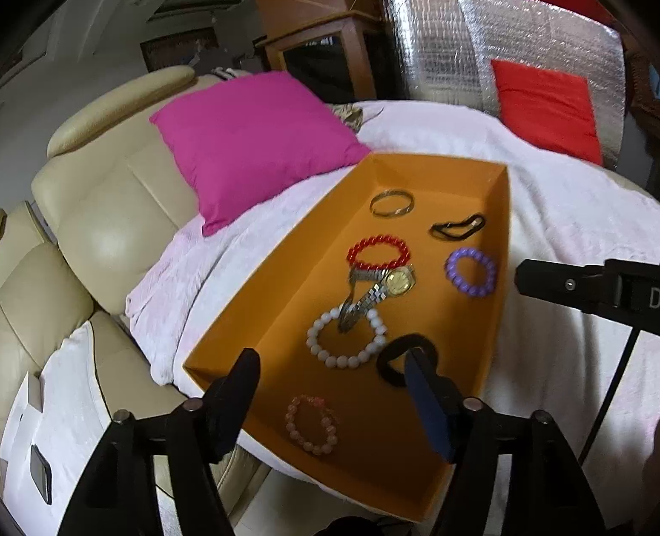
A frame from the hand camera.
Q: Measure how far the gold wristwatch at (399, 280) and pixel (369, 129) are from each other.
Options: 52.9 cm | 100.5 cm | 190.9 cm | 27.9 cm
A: 52.9 cm
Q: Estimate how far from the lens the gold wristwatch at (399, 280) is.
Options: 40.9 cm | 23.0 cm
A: 23.0 cm
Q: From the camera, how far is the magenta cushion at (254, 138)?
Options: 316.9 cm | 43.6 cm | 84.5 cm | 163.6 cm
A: 43.6 cm
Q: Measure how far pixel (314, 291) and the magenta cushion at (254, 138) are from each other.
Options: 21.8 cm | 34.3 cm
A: 34.3 cm
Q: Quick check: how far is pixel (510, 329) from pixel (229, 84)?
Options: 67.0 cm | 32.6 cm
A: 67.0 cm
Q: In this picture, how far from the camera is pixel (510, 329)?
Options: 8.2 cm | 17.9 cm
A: 17.9 cm
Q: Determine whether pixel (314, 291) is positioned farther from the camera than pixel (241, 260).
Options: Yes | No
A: No
